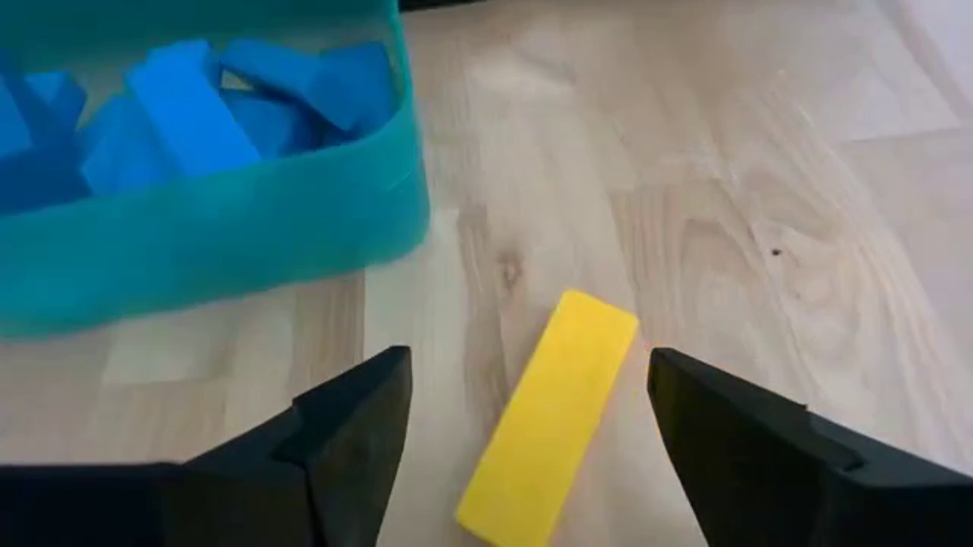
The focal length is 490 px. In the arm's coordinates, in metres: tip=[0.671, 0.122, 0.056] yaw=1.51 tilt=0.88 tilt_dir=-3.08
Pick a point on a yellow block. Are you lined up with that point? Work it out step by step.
Yellow block: at (511, 502)
Spot straight below the gripper: (543, 401)
Gap right in the picture ≈ -0.009 m
Gap up in the picture ≈ -0.027 m
Picture right, in the arm's axes = (cos(yaw), sin(yaw)) = (cos(1.51), sin(1.51)) = (0.061, 0.998)
Picture up, in the arm's axes = (-sin(yaw), cos(yaw)) = (-0.998, 0.061)
Move = gap right · picture right + gap up · picture up = -0.009 · (0.061, 0.998) + (-0.027) · (-0.998, 0.061) = (0.026, -0.011) m
New position = tip + move = (0.671, 0.122) + (0.026, -0.011) = (0.697, 0.111) m
Distance to move = √(0.026² + (-0.011)²) = 0.028 m
Lined up (within 0.02 m)? 0.028 ≥ 0.02, so no
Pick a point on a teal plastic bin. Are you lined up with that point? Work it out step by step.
Teal plastic bin: at (312, 215)
Spot straight below the gripper: (543, 401)
Gap right in the picture ≈ -0.067 m
Gap up in the picture ≈ 0.053 m
Picture right, in the arm's axes = (cos(yaw), sin(yaw)) = (cos(1.51), sin(1.51)) = (0.061, 0.998)
Picture up, in the arm's axes = (-sin(yaw), cos(yaw)) = (-0.998, 0.061)
Move = gap right · picture right + gap up · picture up = -0.067 · (0.061, 0.998) + 0.053 · (-0.998, 0.061) = (-0.057, -0.064) m
New position = tip + move = (0.671, 0.122) + (-0.057, -0.064) = (0.614, 0.058) m
Distance to move = √((-0.057)² + (-0.064)²) = 0.086 m
Lined up (within 0.02 m)? 0.086 ≥ 0.02, so no
